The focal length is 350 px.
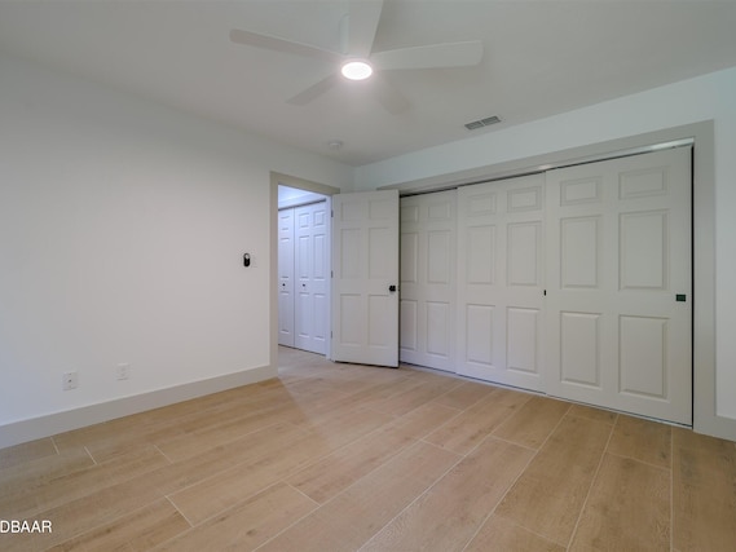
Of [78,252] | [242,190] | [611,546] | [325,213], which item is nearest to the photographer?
[611,546]

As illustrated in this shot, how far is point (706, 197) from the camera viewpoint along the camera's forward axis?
2.53 meters

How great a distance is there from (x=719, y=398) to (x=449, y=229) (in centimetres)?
256

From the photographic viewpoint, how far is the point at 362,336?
14.2ft

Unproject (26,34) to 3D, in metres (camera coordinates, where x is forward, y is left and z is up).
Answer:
(2.05, 2.05, 1.45)

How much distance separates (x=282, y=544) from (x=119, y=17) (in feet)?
9.25

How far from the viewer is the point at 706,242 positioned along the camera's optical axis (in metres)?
2.52

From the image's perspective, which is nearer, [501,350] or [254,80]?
[254,80]

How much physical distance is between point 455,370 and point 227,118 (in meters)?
3.48

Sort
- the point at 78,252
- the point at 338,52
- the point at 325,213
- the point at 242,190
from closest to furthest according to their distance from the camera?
the point at 338,52 < the point at 78,252 < the point at 242,190 < the point at 325,213

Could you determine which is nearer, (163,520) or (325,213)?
(163,520)

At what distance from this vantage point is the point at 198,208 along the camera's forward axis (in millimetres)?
3178

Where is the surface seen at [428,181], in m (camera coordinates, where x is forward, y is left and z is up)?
(4.00, -0.69, 1.08)

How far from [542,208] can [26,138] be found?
409cm

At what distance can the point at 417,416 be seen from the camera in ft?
9.14

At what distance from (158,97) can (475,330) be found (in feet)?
12.0

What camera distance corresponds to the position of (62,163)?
246 centimetres

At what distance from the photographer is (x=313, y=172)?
165 inches

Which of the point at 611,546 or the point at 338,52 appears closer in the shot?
the point at 611,546

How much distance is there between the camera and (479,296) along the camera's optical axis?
12.2 ft

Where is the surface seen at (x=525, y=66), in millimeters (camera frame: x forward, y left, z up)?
(2410, -1076, 1434)

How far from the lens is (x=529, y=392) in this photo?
132 inches

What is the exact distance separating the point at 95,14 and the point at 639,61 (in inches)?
132
